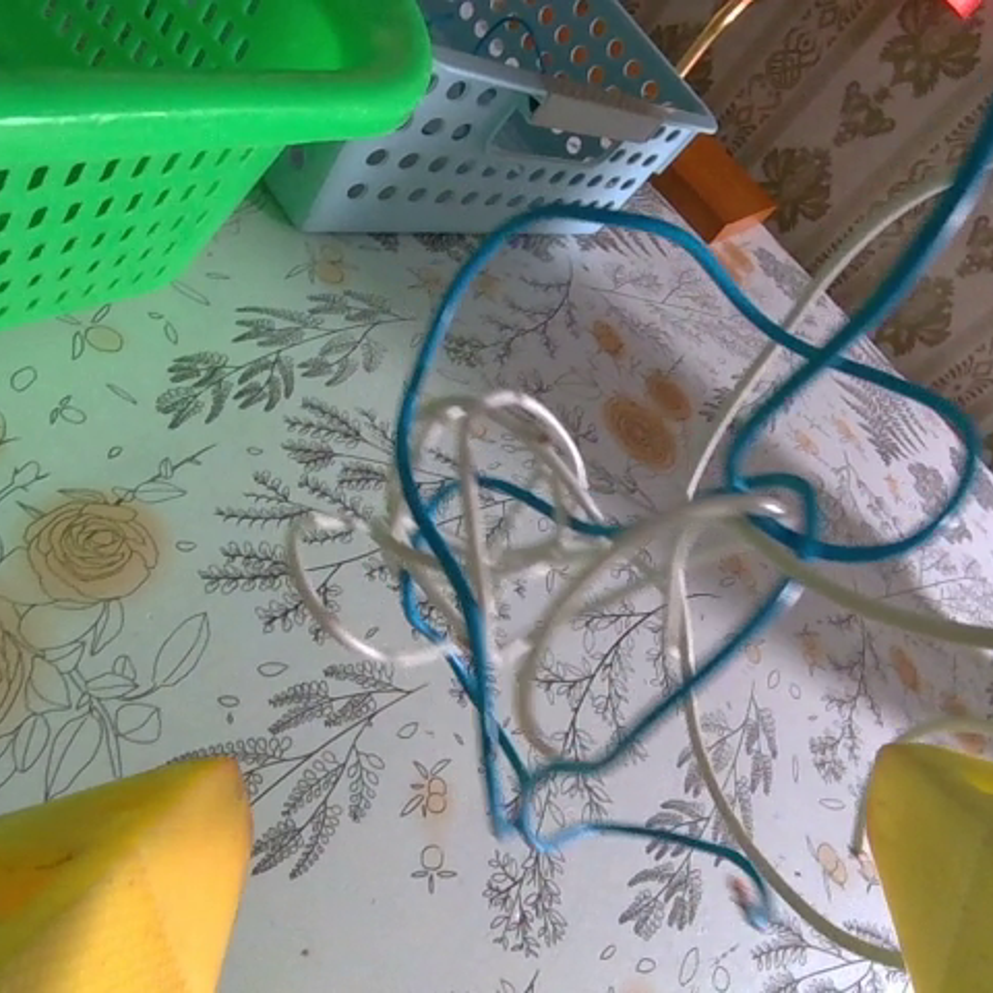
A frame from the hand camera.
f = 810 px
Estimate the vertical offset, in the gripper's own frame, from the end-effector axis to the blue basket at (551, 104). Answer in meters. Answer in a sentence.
It's 0.07m up in the gripper's frame.
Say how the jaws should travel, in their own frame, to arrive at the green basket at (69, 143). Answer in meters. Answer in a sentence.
Shift 0.07m left, 0.07m up and 0.06m forward.
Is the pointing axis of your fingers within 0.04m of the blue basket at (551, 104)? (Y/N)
N
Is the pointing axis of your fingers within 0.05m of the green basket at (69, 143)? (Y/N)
N
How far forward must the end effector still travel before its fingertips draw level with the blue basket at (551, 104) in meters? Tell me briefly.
Roughly 0.24m.
